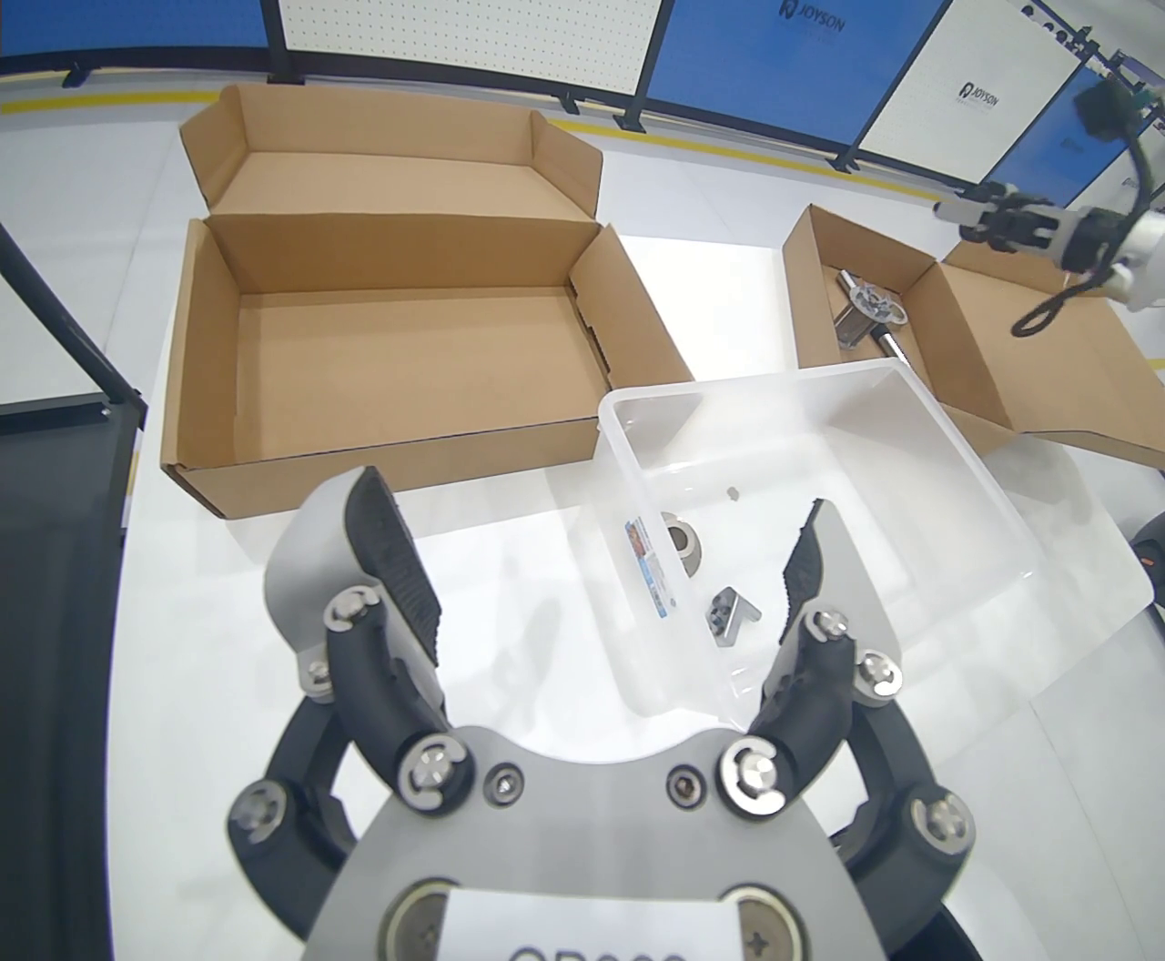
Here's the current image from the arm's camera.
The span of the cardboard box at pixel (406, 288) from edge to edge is 12.8 in.
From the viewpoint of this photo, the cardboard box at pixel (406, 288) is 15.3 in away.
